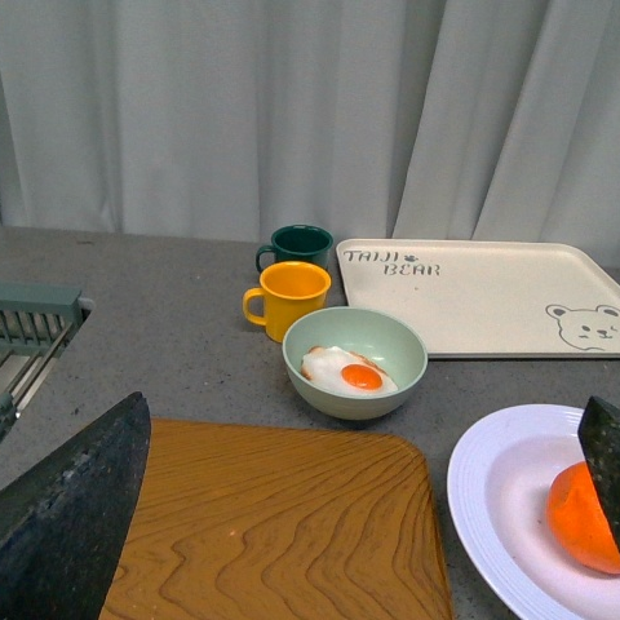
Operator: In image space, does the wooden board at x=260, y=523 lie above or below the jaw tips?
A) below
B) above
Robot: A
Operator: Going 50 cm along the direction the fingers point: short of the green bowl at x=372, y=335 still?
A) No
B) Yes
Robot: A
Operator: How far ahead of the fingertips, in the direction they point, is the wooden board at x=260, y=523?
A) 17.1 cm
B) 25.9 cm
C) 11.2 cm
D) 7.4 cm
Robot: A
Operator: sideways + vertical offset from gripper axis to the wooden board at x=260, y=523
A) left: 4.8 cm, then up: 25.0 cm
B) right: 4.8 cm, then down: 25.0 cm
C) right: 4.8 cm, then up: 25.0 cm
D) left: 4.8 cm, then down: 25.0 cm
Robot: D
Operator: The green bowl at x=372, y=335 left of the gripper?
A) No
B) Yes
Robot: A
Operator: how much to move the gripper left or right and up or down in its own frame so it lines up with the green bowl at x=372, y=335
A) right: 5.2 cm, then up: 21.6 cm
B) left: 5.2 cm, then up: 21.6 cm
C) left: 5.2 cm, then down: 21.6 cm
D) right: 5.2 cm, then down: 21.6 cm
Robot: D
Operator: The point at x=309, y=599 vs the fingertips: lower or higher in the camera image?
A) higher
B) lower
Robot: B
